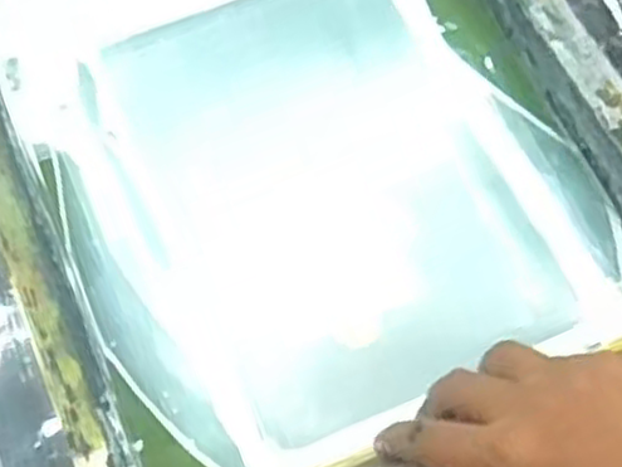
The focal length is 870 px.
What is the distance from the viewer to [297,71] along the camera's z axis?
0.558m

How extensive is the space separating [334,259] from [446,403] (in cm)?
14.0

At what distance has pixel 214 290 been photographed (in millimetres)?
489

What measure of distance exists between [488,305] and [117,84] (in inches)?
10.46

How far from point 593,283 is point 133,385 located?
26.1 centimetres

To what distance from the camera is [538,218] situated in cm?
50.0

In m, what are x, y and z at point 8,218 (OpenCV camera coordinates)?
(-0.159, -0.007, 0.463)

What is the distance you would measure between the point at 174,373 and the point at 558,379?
0.212 metres

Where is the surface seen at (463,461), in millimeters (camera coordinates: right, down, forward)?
(62, 93, 346)

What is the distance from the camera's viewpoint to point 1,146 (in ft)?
1.593

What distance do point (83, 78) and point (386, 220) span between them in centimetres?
21.0

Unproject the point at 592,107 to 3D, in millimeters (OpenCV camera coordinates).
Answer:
(161, -71, 494)

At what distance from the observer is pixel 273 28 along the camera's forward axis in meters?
0.573

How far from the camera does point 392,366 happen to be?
0.470 m

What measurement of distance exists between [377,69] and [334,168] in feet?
0.246

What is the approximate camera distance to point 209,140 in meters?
0.537

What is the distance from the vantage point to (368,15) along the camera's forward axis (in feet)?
1.874

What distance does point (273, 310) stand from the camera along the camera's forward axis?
0.485 metres
